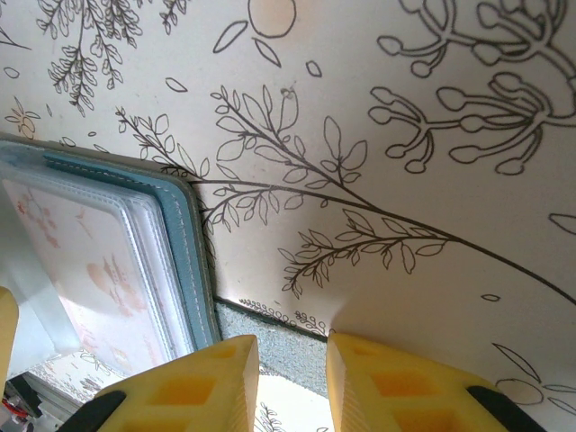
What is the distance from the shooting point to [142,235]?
93 millimetres

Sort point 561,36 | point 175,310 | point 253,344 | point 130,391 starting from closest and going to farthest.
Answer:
point 561,36
point 130,391
point 253,344
point 175,310

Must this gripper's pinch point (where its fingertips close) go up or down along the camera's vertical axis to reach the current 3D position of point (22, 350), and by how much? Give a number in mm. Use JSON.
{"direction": "down", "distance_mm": 23}

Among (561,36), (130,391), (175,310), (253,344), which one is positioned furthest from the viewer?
(175,310)

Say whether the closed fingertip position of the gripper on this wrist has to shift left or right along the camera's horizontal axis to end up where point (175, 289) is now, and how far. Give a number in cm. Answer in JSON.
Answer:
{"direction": "left", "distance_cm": 3.4}

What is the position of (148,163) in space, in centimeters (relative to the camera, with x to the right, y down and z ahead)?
(-3.7, -1.4, 9.1)

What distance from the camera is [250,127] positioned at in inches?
2.81

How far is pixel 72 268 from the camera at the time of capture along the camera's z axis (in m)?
0.12

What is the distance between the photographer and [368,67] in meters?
0.06

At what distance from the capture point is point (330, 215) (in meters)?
0.07

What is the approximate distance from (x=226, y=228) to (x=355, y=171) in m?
0.04

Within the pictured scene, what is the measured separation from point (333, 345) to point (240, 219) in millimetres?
38

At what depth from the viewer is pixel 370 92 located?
0.06m

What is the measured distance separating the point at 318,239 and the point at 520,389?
0.05 meters

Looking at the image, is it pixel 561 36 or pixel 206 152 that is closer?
pixel 561 36

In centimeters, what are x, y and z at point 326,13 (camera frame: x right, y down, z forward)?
(0.6, -3.2, 5.4)

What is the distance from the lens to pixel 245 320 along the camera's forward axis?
10.6 centimetres

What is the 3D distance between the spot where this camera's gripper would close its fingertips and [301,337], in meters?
0.006

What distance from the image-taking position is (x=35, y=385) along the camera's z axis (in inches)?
12.72

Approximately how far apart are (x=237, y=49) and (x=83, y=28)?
0.136 feet

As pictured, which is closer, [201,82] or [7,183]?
[201,82]

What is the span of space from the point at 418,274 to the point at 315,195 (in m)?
0.03

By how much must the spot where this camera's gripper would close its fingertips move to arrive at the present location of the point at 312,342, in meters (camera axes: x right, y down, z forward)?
(0.005, -0.001, 0.004)

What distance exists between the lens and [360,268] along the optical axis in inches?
3.02

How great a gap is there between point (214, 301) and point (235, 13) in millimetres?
79

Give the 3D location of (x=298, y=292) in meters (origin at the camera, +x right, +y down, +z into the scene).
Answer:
(0.002, 0.019, 0.090)

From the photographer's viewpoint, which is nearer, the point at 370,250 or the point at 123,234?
the point at 370,250
